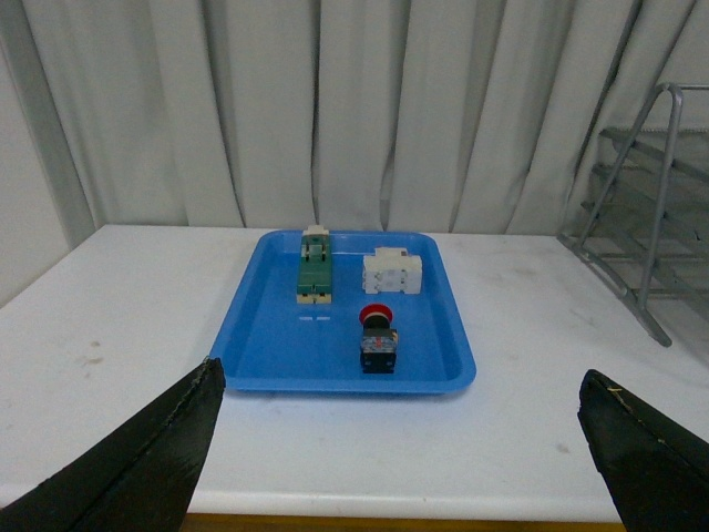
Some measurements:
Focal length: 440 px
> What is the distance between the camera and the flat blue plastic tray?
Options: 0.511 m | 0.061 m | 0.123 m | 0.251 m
0.511 m
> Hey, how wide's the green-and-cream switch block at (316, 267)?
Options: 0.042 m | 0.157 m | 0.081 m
0.042 m
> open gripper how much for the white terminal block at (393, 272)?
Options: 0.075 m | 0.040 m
0.075 m
